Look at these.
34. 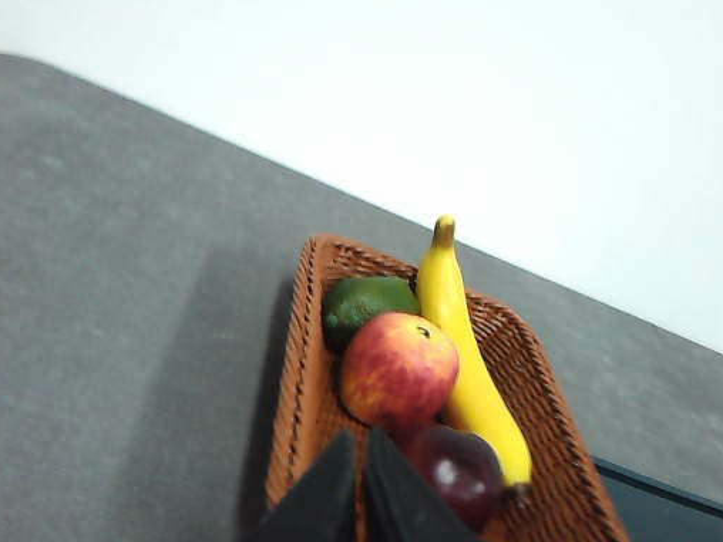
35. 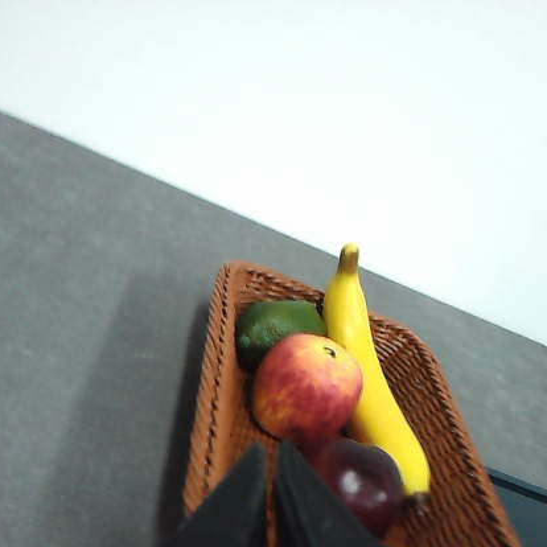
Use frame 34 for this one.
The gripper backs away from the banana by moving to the left.
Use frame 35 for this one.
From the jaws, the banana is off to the right as seen in the photo.
